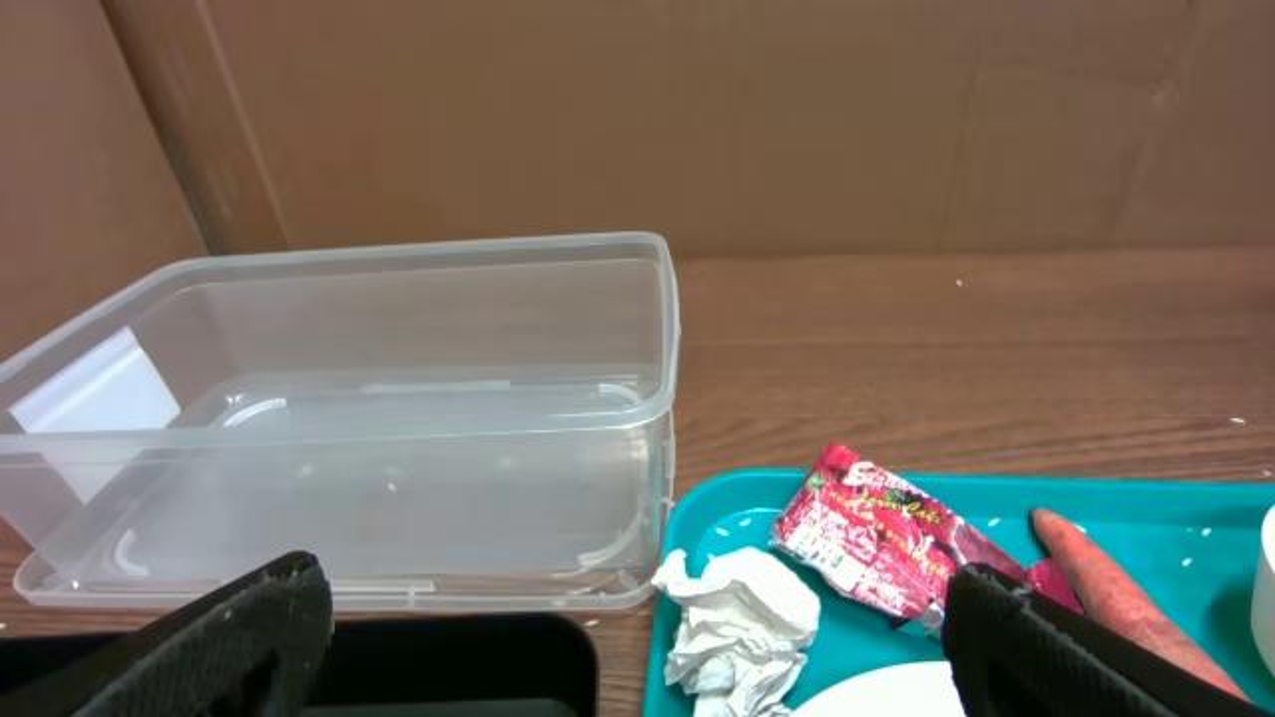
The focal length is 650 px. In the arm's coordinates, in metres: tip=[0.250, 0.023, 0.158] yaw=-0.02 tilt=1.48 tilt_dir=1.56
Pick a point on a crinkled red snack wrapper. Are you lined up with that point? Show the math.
Crinkled red snack wrapper: at (877, 548)
Going straight down, the gripper lands: below the picture
Gap right in the picture ≈ 0.097 m
Gap up in the picture ≈ 0.137 m
Picture right, in the arm's axes = (cos(yaw), sin(yaw)) = (cos(-0.02), sin(-0.02)) = (1.000, -0.020)
Picture up, in the arm's axes = (-sin(yaw), cos(yaw)) = (0.020, 1.000)
Move = gap right × picture right + gap up × picture up = 0.097 × (1.000, -0.020) + 0.137 × (0.020, 1.000) = (0.100, 0.135) m
Target = tip + move = (0.250, 0.023) + (0.100, 0.135) = (0.350, 0.158) m
Distance to move = √(0.100² + 0.135²) = 0.168 m
Lined up (within 0.02 m)? 0.168 ≥ 0.02, so no
